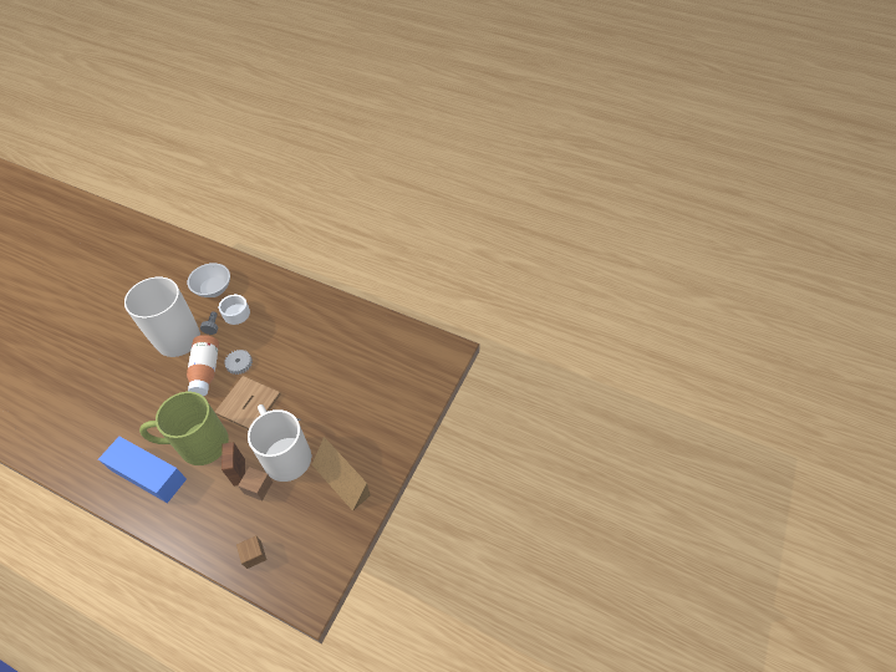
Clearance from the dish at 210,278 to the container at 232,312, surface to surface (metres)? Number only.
0.021
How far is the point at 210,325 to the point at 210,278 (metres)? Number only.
0.135
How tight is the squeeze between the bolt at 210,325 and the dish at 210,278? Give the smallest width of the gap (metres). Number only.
0.036
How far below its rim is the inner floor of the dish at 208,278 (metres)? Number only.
0.023
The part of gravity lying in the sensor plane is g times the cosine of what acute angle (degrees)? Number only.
55
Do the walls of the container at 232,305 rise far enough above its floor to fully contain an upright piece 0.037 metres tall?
No
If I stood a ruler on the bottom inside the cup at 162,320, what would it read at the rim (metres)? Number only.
0.116
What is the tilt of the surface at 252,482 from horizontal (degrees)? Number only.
1
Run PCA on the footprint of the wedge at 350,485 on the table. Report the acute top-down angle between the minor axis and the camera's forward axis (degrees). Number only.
46
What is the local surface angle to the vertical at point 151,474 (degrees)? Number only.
90
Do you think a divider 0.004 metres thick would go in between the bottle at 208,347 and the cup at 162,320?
Yes
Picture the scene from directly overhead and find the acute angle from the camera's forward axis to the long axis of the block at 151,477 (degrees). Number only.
63
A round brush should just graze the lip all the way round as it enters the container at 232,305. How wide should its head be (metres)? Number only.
0.042
